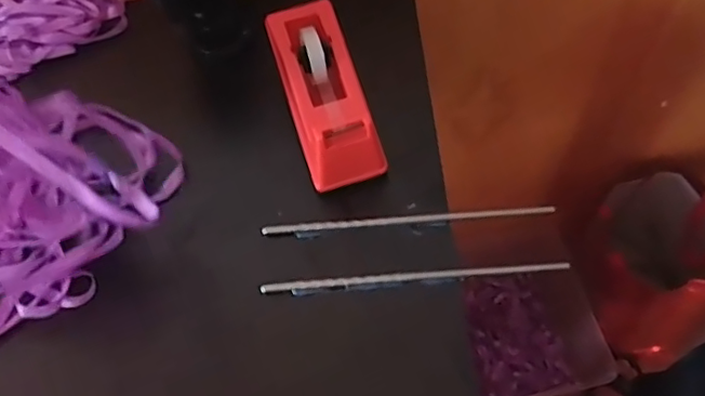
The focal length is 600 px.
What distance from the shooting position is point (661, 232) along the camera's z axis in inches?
43.52

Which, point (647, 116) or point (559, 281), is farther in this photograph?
point (559, 281)

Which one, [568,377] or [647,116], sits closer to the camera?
[647,116]

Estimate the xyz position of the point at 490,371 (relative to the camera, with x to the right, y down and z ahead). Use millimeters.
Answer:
(260, 328, 1138)

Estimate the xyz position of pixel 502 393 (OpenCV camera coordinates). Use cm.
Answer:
(28.2, 36.7, 113.4)

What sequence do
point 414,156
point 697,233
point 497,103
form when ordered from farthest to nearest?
point 697,233, point 497,103, point 414,156

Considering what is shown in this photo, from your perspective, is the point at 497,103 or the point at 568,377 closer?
the point at 497,103

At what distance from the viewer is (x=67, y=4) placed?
620 millimetres

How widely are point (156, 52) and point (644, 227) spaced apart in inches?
36.39

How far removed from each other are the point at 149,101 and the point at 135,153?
0.501 ft

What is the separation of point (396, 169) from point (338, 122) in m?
0.09

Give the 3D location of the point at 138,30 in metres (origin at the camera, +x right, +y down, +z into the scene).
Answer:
(-0.225, -0.176, 0.634)

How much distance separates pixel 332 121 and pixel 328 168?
0.04 meters

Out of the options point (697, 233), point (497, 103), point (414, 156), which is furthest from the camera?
point (697, 233)

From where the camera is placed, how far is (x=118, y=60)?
627mm

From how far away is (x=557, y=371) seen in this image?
114.1 centimetres

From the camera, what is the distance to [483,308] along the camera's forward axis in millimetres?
1212

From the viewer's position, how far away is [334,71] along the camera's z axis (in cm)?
48.2

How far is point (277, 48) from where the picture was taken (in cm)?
49.8

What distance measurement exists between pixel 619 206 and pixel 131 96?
2.979 ft

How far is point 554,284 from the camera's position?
1.10 m

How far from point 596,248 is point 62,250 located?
95.5 centimetres

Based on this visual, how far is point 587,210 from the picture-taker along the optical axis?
1.12 metres
